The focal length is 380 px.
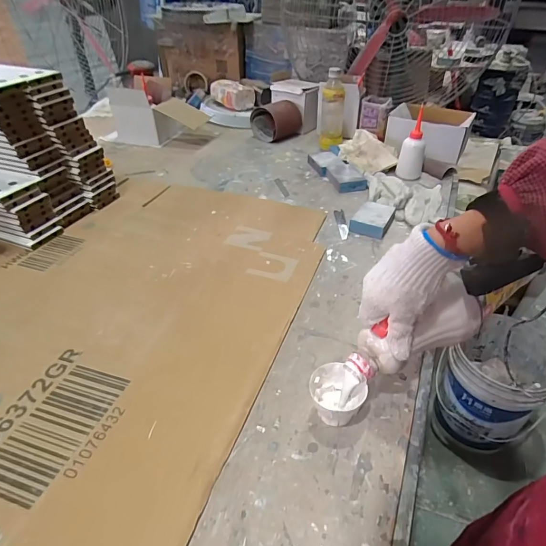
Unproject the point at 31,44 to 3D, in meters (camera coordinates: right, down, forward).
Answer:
(-0.930, -0.883, 1.590)

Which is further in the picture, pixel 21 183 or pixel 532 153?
pixel 21 183

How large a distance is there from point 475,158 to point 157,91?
4.510 ft

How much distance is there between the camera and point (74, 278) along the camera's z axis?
647 mm

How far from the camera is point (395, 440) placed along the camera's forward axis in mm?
413

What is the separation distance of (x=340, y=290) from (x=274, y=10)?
1.195 m

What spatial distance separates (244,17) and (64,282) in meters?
1.198

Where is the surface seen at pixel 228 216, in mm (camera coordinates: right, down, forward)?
(-88, -114, 796)

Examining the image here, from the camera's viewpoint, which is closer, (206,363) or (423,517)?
(206,363)

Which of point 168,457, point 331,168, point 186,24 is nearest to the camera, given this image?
point 168,457

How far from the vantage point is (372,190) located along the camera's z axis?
85.3cm

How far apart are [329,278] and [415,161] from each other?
489 millimetres

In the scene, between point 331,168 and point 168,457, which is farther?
point 331,168

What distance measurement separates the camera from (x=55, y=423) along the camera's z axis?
435 millimetres

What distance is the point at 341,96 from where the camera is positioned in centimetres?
104.7

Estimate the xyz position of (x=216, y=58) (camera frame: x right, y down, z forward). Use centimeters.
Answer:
(-20.1, -78.1, 144.7)

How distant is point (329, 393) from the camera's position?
0.449m

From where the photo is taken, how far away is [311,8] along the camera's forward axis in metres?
1.281

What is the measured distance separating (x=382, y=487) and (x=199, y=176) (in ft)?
2.659

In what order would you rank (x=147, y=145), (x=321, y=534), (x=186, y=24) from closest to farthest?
(x=321, y=534) < (x=147, y=145) < (x=186, y=24)

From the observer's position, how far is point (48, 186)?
735 mm

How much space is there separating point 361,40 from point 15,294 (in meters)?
1.415

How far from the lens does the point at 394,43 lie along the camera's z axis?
124.6 centimetres
